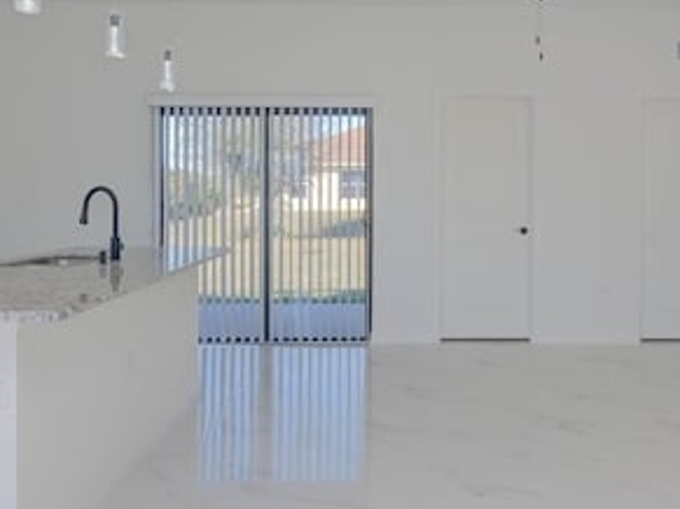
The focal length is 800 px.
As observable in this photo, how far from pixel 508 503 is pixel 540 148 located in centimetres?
382

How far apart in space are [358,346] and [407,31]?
2655mm

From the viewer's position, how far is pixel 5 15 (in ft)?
22.1

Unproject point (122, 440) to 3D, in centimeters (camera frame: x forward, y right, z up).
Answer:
(383, -97, -83)

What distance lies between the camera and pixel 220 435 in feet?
14.5

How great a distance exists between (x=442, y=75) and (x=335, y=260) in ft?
5.93

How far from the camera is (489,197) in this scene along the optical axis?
676 cm

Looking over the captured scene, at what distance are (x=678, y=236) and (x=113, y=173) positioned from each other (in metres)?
4.83

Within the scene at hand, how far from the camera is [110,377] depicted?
12.0ft

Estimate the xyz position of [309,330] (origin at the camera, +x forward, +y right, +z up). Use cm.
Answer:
(687, -24, -62)

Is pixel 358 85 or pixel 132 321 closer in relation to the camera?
pixel 132 321

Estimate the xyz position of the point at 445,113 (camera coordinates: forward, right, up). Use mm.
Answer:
(6710, 909, 1218)

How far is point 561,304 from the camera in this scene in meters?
6.72

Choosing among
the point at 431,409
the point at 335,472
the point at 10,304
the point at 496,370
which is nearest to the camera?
the point at 10,304

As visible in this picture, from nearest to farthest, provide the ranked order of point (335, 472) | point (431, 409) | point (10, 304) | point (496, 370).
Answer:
1. point (10, 304)
2. point (335, 472)
3. point (431, 409)
4. point (496, 370)

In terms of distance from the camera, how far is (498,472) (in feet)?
12.5

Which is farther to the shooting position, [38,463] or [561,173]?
[561,173]

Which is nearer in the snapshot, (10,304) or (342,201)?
(10,304)

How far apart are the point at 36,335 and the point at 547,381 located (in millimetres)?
3640

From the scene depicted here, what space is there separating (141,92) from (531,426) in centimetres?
423

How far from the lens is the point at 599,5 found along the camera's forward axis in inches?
250

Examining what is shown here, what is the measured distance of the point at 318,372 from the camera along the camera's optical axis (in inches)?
228

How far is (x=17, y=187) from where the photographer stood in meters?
6.87
